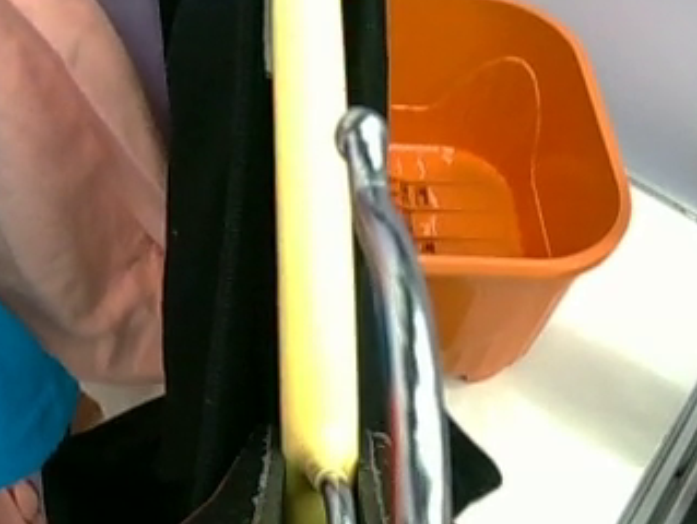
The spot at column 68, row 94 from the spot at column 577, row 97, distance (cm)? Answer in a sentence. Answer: The direct distance between the spot at column 68, row 94 and the spot at column 577, row 97 works out to 45.8 cm.
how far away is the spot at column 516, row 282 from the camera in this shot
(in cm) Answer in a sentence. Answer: The camera is separated from the spot at column 516, row 282 by 50.9 cm.
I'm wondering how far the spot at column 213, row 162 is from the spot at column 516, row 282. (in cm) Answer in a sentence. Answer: The distance from the spot at column 516, row 282 to the spot at column 213, row 162 is 35.5 cm.
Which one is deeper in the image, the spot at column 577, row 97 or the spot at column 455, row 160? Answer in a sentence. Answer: Out of the spot at column 455, row 160 and the spot at column 577, row 97, the one further from the camera is the spot at column 455, row 160.
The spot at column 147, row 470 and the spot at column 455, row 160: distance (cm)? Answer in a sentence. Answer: The distance separating the spot at column 147, row 470 and the spot at column 455, row 160 is roughly 47.3 cm.
